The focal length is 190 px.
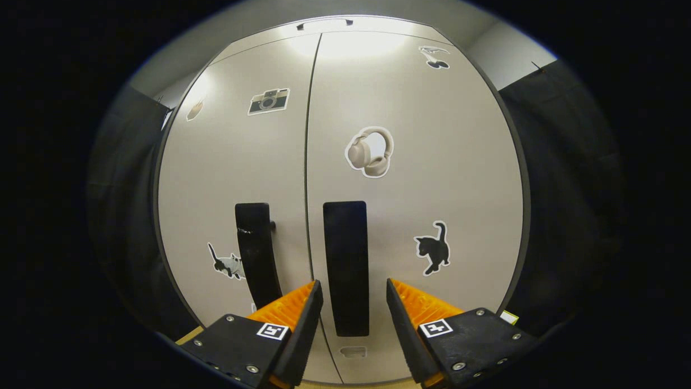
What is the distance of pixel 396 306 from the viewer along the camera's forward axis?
0.097 m

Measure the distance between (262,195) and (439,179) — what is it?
17.6 centimetres

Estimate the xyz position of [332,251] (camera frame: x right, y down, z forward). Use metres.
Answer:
(-0.009, 0.047, 0.124)

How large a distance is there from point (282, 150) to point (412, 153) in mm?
128

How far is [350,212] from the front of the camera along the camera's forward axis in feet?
0.410

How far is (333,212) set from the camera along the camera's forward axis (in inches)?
4.95

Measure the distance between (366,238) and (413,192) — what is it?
0.072m

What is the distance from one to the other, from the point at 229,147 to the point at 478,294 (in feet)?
1.205

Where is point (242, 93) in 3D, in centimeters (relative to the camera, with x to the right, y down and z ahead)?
(-14.3, -15.7, 18.0)

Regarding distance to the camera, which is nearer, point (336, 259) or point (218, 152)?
point (336, 259)

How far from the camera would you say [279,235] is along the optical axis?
0.162 m

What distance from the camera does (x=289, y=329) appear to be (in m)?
0.068

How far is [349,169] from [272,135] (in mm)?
92

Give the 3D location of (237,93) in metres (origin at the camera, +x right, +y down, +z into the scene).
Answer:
(-0.154, -0.162, 0.180)

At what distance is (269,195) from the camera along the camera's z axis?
0.165m

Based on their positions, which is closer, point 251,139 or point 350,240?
point 350,240

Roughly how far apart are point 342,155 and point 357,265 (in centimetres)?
11.1

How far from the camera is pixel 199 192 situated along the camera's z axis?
168 mm

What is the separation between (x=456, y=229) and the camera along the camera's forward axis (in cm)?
15.5

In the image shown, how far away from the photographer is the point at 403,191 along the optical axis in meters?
0.161
